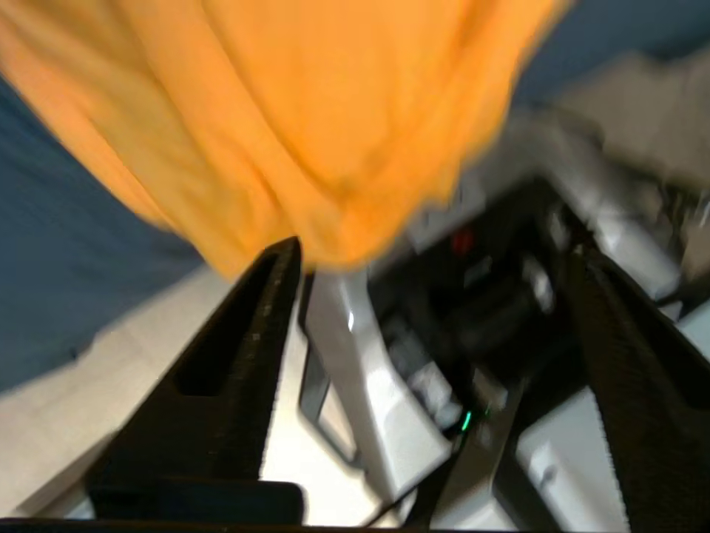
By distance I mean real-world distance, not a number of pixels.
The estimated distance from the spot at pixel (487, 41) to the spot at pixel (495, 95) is 2.4 cm.
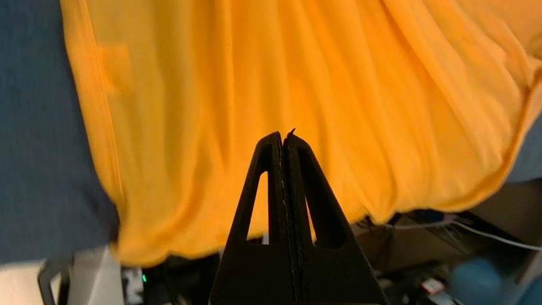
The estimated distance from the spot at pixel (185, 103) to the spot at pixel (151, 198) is 6.6 cm.
